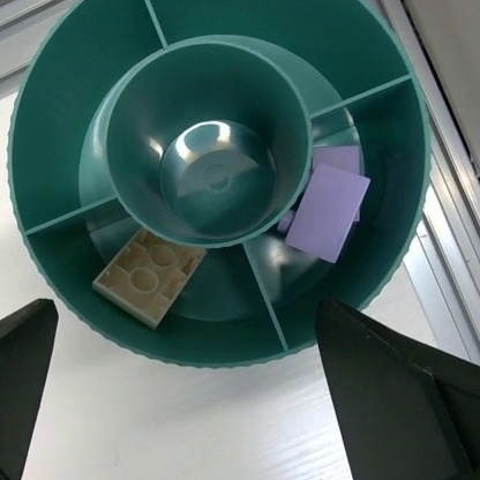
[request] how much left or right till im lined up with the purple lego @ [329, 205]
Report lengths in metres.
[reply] 0.055m to the right.
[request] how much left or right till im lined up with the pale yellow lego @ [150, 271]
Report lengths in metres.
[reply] 0.015m to the left.
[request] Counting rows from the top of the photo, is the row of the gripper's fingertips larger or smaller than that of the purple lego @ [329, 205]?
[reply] The row number is larger for the gripper's fingertips.
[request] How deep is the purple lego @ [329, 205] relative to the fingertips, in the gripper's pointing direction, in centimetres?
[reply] It's 4.1cm.
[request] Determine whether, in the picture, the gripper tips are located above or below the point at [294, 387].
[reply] In the picture, the gripper tips are above the point at [294, 387].
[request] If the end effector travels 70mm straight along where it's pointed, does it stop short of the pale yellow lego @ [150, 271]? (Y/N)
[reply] N
